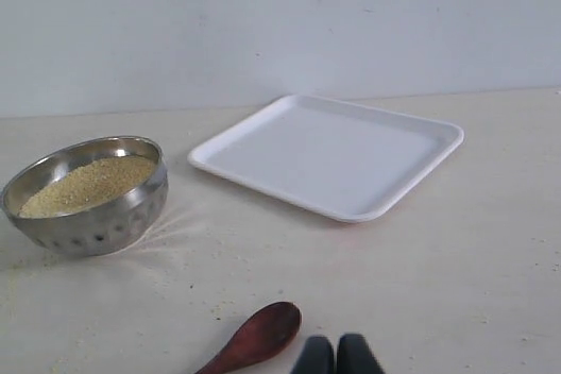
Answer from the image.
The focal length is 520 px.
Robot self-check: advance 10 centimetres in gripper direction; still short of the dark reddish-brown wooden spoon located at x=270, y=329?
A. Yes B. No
A
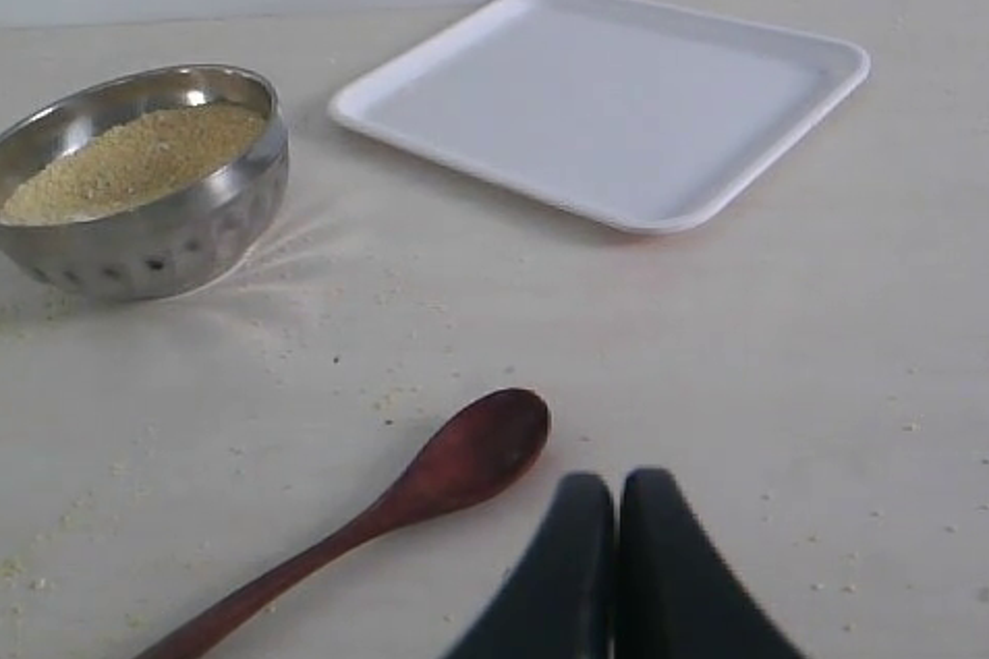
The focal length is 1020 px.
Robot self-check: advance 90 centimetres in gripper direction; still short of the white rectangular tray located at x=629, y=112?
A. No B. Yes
A
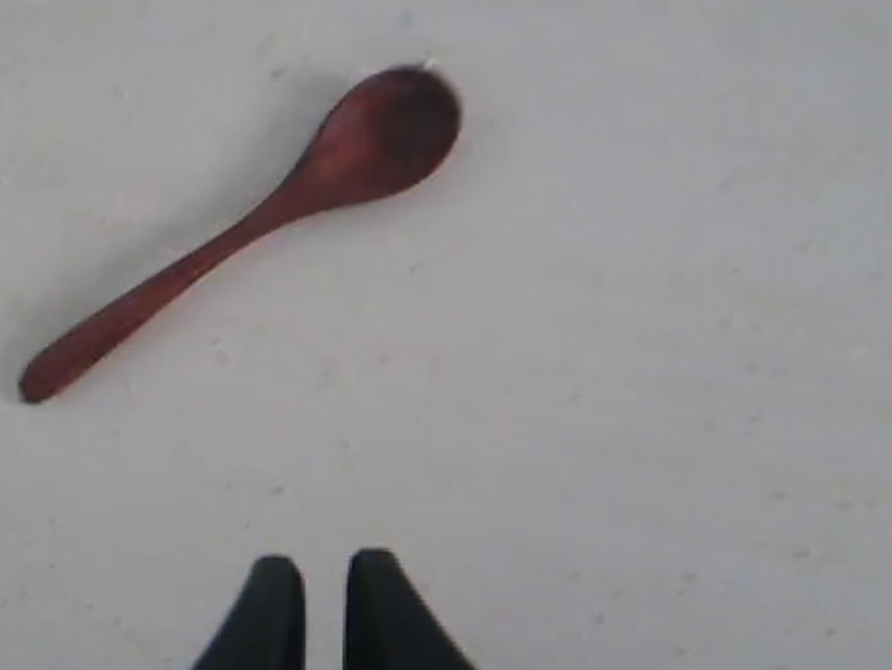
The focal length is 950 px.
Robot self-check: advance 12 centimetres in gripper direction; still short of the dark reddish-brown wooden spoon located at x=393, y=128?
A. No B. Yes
B
